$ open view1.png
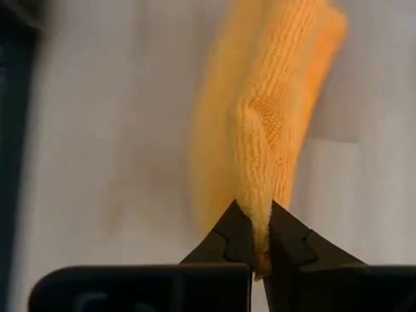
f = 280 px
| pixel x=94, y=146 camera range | 0.195 meters. |
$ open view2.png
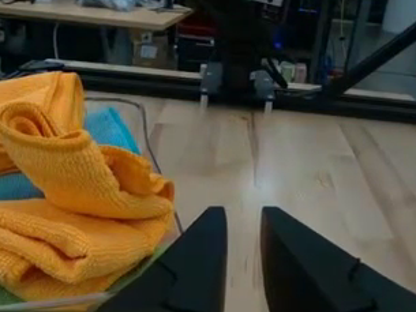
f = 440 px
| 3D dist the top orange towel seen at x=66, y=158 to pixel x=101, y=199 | 0.030 meters. |
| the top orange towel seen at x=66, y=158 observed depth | 0.209 meters. |
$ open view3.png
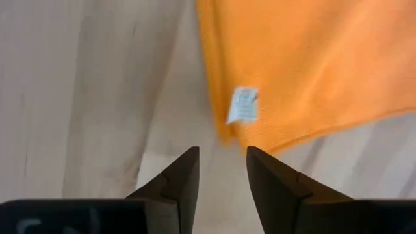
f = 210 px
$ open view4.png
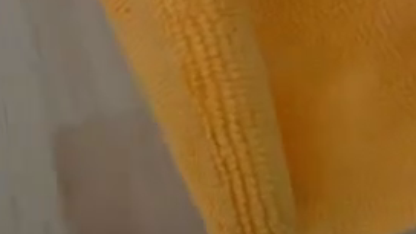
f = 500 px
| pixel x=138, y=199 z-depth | 0.139 meters. |
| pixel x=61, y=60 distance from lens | 0.146 meters. |
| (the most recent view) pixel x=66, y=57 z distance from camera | 0.146 meters. |
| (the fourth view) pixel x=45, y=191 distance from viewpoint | 0.142 meters. |
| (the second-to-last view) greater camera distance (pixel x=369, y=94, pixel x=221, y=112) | Pixel x=369, y=94. |
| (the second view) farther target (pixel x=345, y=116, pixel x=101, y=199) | Pixel x=345, y=116. |
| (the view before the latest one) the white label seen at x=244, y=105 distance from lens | 0.147 meters. |
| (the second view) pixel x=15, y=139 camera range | 0.205 meters. |
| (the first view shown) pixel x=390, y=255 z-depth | 0.230 meters. |
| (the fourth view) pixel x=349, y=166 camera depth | 0.126 meters. |
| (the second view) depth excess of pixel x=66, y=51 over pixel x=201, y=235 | 2.200 meters. |
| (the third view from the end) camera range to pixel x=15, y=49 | 2.477 meters. |
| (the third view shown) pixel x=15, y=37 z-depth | 0.107 meters. |
